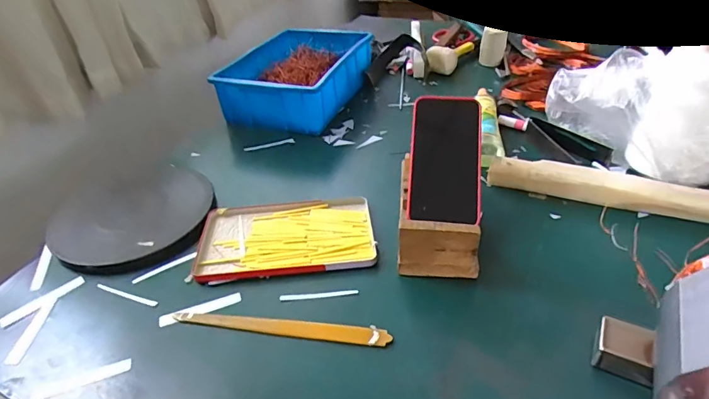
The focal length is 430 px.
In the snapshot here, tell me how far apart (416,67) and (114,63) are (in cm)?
62.2

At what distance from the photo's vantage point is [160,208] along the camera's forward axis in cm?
58.0

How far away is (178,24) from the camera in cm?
109.7

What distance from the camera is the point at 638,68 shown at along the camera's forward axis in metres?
0.513

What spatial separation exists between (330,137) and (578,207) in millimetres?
372

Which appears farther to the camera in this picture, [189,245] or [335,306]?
[189,245]

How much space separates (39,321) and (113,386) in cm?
12.4

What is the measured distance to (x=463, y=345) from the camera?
0.390m

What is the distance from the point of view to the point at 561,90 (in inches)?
22.77

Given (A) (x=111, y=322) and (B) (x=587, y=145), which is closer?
(A) (x=111, y=322)

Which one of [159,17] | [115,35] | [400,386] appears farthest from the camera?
[159,17]

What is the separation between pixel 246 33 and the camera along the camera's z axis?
121.6cm

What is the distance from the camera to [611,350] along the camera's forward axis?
0.351 meters

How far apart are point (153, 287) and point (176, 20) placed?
33.98 inches

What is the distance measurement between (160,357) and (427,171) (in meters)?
0.334

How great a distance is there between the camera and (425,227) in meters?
0.423

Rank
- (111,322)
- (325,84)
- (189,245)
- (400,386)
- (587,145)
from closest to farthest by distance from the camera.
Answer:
(400,386) → (111,322) → (189,245) → (587,145) → (325,84)

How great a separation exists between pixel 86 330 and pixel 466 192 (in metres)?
0.411

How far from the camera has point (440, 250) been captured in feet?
1.426

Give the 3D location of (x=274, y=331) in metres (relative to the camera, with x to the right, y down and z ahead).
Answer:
(-0.074, 0.122, 0.400)

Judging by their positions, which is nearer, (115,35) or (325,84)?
(325,84)

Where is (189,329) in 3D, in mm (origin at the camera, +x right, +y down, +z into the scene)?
(-159, 125, 416)

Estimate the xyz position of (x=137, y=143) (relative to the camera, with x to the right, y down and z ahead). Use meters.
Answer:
(-0.522, -0.136, 1.041)
